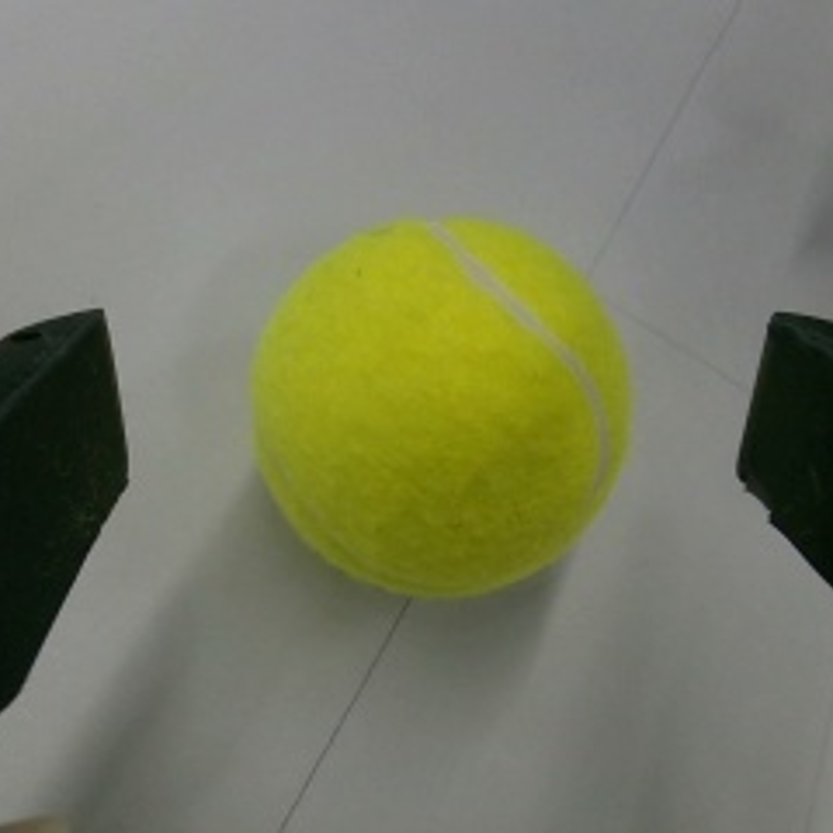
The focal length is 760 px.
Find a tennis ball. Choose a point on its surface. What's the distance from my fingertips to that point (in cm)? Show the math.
Where the fingertips would meet: pixel (417, 384), depth ≈ 10.8 cm
Tennis ball: pixel (442, 373), depth ≈ 10.5 cm
Ahead = object depth - fingertip depth = 10.5 - 10.8 = -0.3 cm
Right of the fingertips ≈ 0.3 cm
Down from the fingertips ≈ -0.1 cm
Total distance = √(ahead² + right² + down²) = √((-0.3)² + 0.3² + (-0.1)²) = 0.4 cm
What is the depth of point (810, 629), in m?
0.171
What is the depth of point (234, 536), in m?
0.151
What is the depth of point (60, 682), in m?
0.133
